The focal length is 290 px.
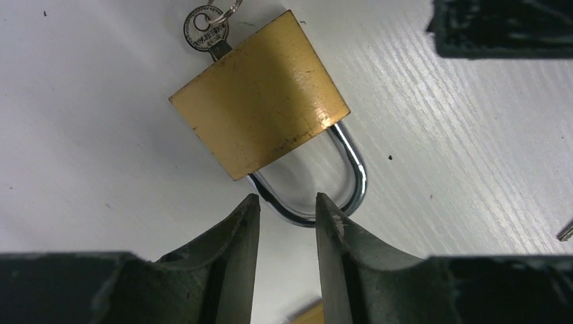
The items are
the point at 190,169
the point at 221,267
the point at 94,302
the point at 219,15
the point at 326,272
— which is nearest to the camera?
the point at 94,302

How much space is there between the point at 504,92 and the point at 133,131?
18.4 cm

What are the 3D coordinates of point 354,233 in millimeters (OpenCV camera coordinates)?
(21, 23, 95)

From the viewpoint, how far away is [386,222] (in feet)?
0.542

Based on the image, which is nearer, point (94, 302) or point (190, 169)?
point (94, 302)

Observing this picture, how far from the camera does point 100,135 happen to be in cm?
15.6

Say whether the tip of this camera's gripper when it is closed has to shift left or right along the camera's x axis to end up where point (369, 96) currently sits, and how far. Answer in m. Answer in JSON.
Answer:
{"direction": "right", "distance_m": 0.039}

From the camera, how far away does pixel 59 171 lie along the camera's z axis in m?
0.166

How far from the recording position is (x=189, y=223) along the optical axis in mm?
175

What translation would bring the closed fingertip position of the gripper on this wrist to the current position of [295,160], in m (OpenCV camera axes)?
(0.004, -0.020, 0.005)

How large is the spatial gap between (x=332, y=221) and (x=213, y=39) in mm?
96

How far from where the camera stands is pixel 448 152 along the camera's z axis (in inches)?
5.79

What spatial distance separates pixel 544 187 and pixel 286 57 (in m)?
0.149

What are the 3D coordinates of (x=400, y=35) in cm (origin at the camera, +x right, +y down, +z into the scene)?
(4.8, -5.6, 12.7)

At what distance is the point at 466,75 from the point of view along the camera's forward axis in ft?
0.433

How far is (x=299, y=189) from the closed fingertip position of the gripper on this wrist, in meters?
0.014

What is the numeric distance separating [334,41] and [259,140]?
55 mm

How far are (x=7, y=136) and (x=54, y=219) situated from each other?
0.181 feet

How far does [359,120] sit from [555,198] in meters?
0.114

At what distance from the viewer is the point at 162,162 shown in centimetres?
16.0

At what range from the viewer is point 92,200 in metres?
0.173

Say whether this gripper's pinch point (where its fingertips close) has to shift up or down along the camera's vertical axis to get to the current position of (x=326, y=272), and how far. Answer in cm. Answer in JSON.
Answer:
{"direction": "down", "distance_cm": 2.2}

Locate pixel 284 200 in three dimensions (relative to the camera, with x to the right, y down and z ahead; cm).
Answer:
(-0.4, 2.1, 16.4)

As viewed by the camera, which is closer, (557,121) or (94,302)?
(94,302)

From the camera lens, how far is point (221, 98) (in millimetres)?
127

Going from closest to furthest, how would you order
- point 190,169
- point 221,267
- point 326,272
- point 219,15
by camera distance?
1. point 221,267
2. point 326,272
3. point 219,15
4. point 190,169

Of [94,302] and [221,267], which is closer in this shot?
[94,302]
